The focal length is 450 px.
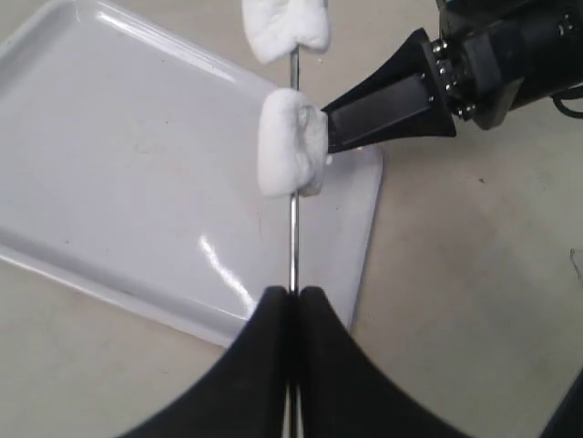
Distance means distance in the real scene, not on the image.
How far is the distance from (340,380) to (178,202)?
22.4cm

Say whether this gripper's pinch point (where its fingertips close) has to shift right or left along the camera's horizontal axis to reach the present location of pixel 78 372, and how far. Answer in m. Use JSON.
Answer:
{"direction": "left", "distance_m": 0.104}

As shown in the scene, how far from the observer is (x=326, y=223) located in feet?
1.028

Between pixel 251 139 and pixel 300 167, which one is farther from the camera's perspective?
pixel 251 139

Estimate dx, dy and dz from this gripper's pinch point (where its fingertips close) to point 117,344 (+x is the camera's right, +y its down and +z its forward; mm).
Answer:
(-90, 42, 112)

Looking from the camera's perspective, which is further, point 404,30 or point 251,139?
point 404,30

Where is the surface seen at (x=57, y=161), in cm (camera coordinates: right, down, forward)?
(-13.7, -2.2, 26.7)

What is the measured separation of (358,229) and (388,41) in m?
0.229

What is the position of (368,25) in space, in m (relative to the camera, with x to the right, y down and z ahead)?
(0.079, -0.174, 0.453)

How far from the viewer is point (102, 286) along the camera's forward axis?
24.0cm

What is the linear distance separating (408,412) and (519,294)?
32.9 cm

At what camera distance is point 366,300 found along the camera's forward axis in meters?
0.296

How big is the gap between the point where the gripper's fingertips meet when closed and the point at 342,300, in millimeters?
171

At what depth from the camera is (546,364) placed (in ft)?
1.067

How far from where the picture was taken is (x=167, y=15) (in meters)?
0.356

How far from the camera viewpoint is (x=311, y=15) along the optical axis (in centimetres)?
11.5

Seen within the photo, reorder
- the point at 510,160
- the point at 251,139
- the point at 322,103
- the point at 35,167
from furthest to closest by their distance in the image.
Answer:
the point at 510,160
the point at 322,103
the point at 251,139
the point at 35,167

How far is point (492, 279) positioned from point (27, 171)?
0.326 meters

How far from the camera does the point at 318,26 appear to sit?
0.115 meters

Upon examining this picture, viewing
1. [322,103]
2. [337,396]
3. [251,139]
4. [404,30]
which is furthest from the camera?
[404,30]

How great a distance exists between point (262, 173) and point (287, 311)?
34 mm

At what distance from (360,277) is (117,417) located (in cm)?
16.1

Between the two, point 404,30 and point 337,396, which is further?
point 404,30

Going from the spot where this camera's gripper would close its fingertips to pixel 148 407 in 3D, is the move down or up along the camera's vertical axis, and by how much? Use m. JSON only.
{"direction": "down", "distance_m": 0.070}

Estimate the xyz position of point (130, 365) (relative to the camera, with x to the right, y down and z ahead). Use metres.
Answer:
(-0.080, 0.084, 0.229)

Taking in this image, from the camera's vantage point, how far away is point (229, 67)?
348 mm

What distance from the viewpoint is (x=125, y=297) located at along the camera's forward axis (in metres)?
0.241
